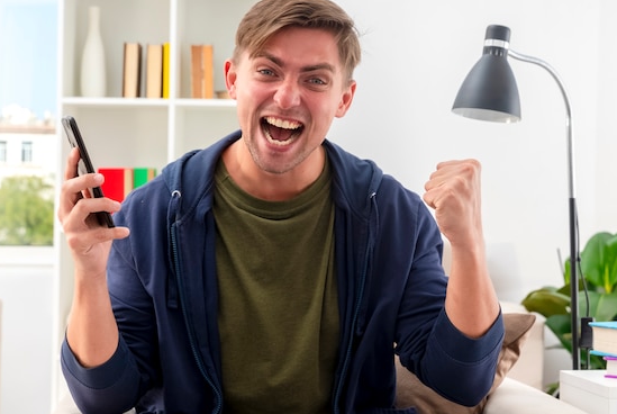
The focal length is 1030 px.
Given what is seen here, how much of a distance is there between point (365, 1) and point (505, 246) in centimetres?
105

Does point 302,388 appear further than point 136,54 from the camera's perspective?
No

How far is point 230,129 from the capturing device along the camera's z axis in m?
4.06

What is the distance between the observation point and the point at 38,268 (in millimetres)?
4150

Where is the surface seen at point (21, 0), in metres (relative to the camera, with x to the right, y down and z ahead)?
(-1.22, -0.88, 4.42)

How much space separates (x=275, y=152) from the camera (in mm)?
1909

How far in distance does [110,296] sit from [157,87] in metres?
2.09

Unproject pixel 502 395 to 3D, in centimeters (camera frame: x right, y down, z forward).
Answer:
(40, 39, 213)

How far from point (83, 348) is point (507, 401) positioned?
33.5 inches

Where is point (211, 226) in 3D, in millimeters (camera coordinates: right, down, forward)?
(-181, 37, 1933)

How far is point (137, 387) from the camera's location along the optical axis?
1836mm

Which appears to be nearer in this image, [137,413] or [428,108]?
[137,413]

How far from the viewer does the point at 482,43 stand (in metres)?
3.86

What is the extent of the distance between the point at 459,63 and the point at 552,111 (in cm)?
39

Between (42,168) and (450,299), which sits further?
(42,168)

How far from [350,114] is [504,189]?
0.64m

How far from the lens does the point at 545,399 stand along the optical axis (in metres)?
2.06

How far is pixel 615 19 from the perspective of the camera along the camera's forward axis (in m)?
3.79

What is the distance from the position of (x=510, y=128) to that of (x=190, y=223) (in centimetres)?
218

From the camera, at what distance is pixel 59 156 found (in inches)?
148

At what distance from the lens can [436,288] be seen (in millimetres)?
1947
